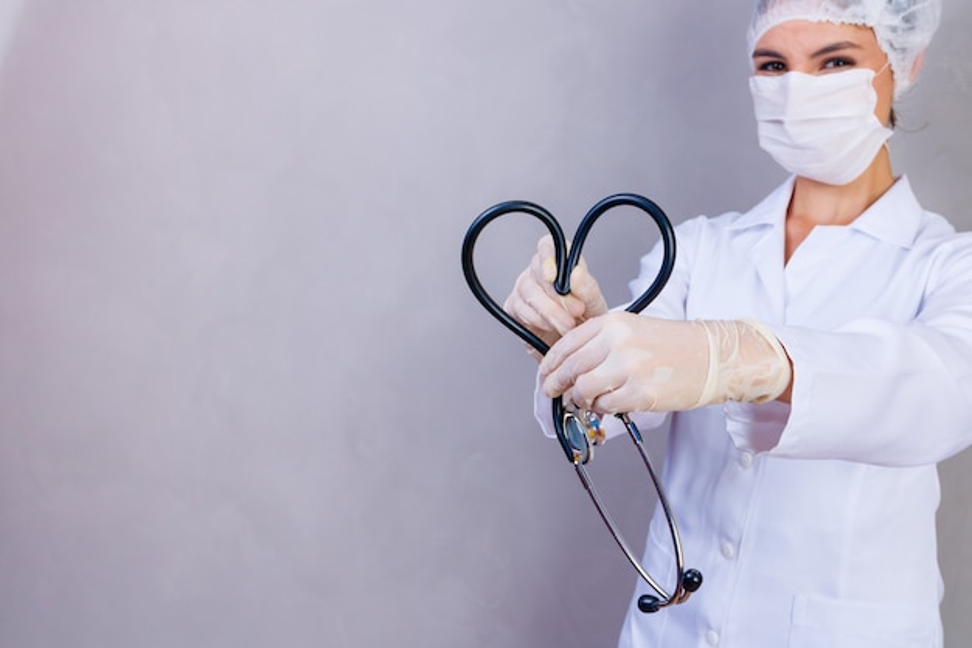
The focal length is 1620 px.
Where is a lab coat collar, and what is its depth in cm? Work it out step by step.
Location: (870, 222)
Edge pixels: (739, 216), (921, 216)
Size in pixels = 921 - 739 = 182 px
Physical size ≈ 18.3 cm
Depth = focal length * physical size / size in pixels = 1620 * 18.3 / 182 = 162.9 cm
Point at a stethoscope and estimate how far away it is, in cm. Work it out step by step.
Location: (587, 421)
Edge pixels: (541, 207), (659, 608)
Size in pixels = sqrt((659 - 541)^2 + (608 - 207)^2) = 418 px
Physical size ≈ 34.5 cm
Depth = focal length * physical size / size in pixels = 1620 * 34.5 / 418 = 133.7 cm
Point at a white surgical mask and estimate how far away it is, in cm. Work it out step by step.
Location: (820, 123)
Edge pixels: (753, 101), (884, 143)
Size in pixels = sqrt((884 - 753)^2 + (143 - 101)^2) = 138 px
Physical size ≈ 13.7 cm
Depth = focal length * physical size / size in pixels = 1620 * 13.7 / 138 = 160.8 cm
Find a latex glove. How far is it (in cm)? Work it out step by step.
Location: (665, 365)
Edge pixels: (541, 365), (789, 362)
Size in pixels = sqrt((789 - 541)^2 + (365 - 362)^2) = 248 px
Physical size ≈ 19.7 cm
Depth = focal length * physical size / size in pixels = 1620 * 19.7 / 248 = 128.7 cm
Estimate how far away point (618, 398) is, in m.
1.28
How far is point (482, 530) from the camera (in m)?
2.00
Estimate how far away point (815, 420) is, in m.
1.30
